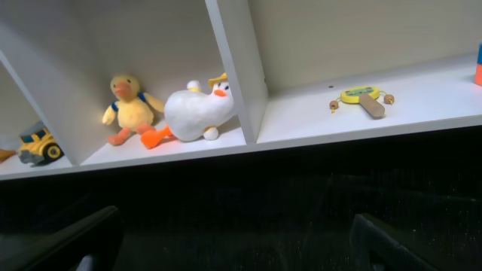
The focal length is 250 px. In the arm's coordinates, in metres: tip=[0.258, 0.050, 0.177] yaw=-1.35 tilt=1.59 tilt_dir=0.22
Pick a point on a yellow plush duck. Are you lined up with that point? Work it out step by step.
Yellow plush duck: at (136, 115)
Where the gripper would land if lowered vertically: below the image
Offset right in the image ≈ -0.218 m
Offset up in the image ≈ 0.347 m
Image right, in the arm's axes = (cos(yaw), sin(yaw)) = (cos(-1.35), sin(-1.35)) = (0.219, -0.976)
Image up, in the arm's axes = (-sin(yaw), cos(yaw)) = (0.976, 0.219)
Move = offset right × image right + offset up × image up = -0.218 × (0.219, -0.976) + 0.347 × (0.976, 0.219) = (0.291, 0.289) m
Goal = tip + move = (0.258, 0.050) + (0.291, 0.289) = (0.549, 0.339) m
Distance to move = √(0.291² + 0.289²) = 0.410 m
Lined up (within 0.02 m)? 0.410 ≥ 0.02, so no
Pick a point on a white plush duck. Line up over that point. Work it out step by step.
White plush duck: at (198, 111)
Where the gripper would land if lowered vertically: below the image
Offset right in the image ≈ -0.075 m
Offset up in the image ≈ 0.250 m
Image right, in the arm's axes = (cos(yaw), sin(yaw)) = (cos(-1.35), sin(-1.35)) = (0.219, -0.976)
Image up, in the arm's axes = (-sin(yaw), cos(yaw)) = (0.976, 0.219)
Move = offset right × image right + offset up × image up = -0.075 × (0.219, -0.976) + 0.250 × (0.976, 0.219) = (0.228, 0.128) m
Goal = tip + move = (0.258, 0.050) + (0.228, 0.128) = (0.486, 0.178) m
Distance to move = √(0.228² + 0.128²) = 0.261 m
Lined up to begin with (within 0.02 m)? 0.261 ≥ 0.02, so no
